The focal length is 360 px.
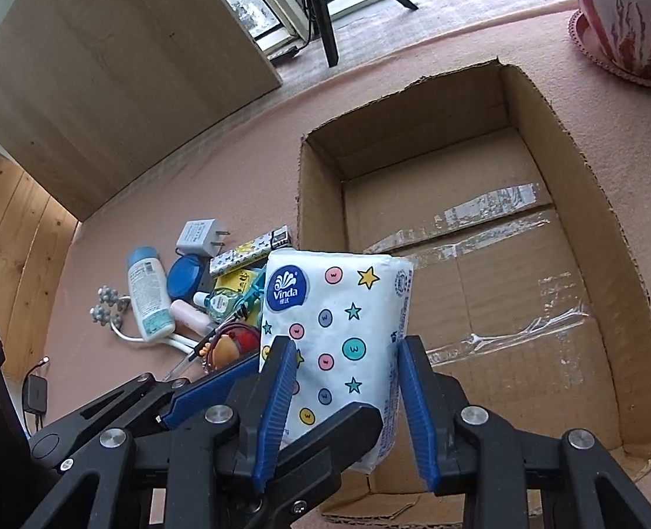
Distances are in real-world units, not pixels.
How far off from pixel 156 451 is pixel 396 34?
0.472 m

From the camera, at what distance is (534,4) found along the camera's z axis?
29.2 cm

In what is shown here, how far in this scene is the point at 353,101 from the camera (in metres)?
0.355

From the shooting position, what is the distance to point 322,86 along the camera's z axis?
38.7 cm

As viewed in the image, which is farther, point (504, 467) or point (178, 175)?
point (178, 175)

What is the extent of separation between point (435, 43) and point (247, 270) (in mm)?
313

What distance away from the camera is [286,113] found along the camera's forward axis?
405mm

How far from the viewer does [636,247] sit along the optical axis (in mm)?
168

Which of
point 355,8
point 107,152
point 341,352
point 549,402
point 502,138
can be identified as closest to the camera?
point 341,352

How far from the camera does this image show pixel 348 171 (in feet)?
0.967

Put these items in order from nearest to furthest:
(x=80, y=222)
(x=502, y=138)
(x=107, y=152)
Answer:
1. (x=502, y=138)
2. (x=107, y=152)
3. (x=80, y=222)

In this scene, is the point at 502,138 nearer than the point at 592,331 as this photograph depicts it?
No

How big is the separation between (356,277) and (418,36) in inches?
15.03

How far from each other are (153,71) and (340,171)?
350 mm

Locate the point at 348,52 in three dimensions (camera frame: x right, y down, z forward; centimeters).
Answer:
(2.7, -27.4, 41.1)

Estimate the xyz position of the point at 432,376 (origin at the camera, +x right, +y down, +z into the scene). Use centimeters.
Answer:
(2.9, 3.1, 9.3)

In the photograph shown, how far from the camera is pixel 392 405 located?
0.115 metres

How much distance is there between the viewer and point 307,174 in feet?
0.829

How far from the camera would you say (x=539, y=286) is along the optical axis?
0.634ft

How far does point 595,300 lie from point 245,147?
1.289 ft

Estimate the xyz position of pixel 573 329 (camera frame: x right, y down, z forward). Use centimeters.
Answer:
(14.2, 3.9, 17.1)

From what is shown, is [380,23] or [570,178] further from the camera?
[380,23]

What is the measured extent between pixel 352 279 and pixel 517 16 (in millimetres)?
388
